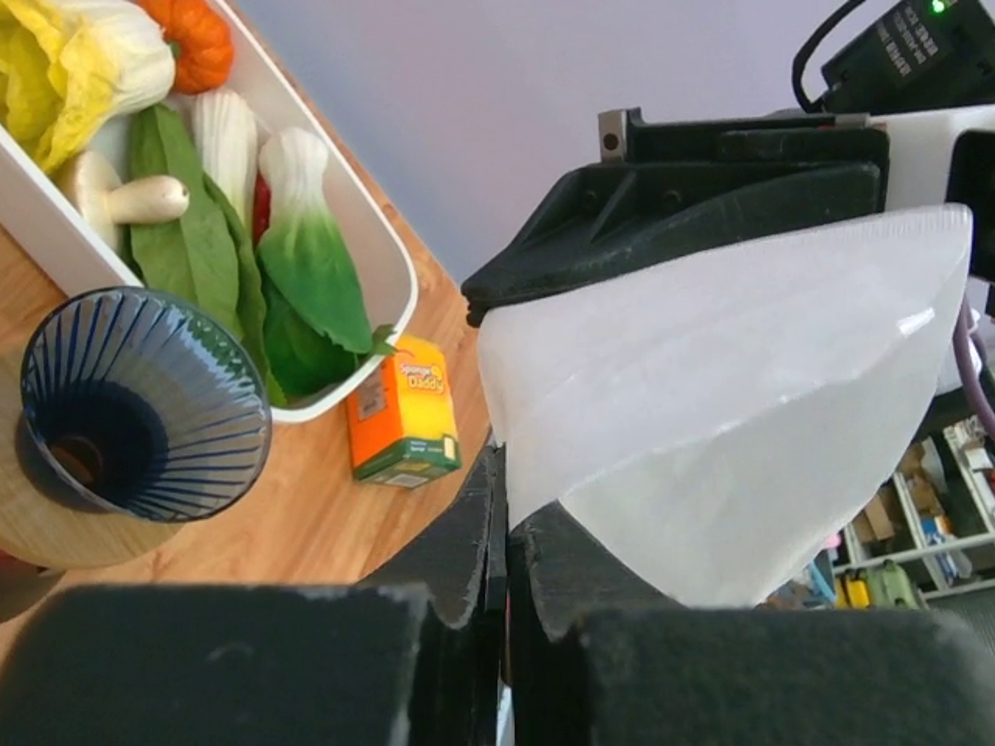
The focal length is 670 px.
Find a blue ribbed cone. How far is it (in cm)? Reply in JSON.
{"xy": [140, 381], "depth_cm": 29.3}
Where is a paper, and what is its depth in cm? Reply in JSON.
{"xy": [708, 387], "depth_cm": 13.5}
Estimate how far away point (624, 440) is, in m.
0.129
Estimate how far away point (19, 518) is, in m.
0.251
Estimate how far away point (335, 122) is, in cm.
83.7
